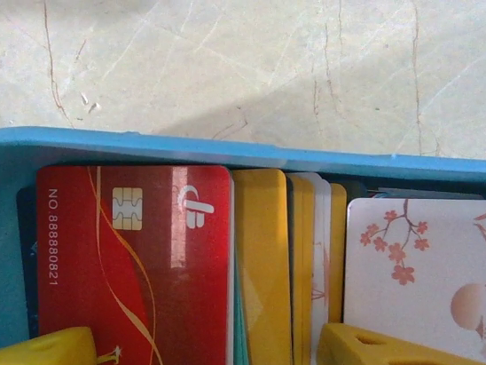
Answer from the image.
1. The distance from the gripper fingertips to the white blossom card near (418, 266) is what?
2.3 inches
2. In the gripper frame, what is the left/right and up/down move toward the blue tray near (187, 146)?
0.2 inches to the left; 2.1 inches up
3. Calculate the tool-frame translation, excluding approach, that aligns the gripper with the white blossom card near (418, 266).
2.1 inches to the right; 0.8 inches up
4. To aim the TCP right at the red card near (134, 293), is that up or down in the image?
Up
